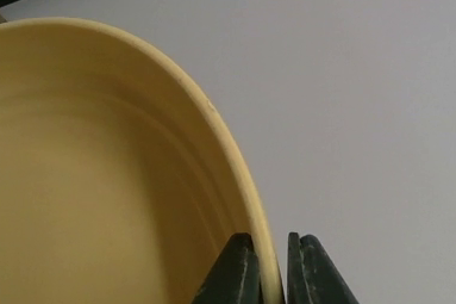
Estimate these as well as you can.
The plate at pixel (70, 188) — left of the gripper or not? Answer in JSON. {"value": true}
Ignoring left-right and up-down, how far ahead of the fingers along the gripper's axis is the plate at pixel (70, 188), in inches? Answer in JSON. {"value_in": 1.9}
